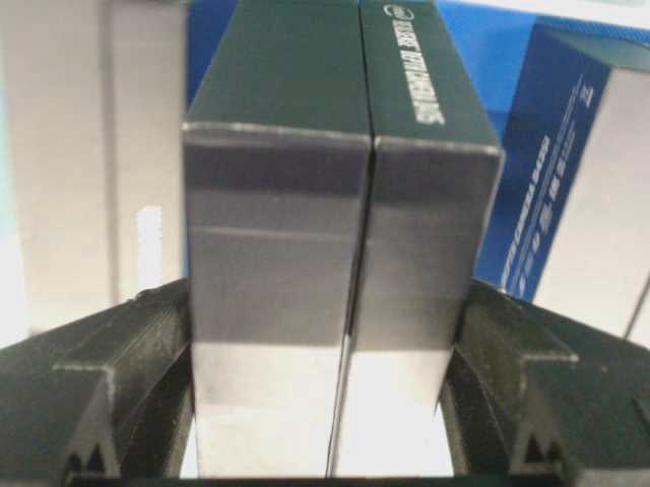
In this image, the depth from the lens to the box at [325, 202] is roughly four inches.
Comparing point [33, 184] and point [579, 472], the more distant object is point [33, 184].
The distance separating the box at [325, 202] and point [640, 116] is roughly four inches.
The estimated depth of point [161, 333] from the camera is five inches.
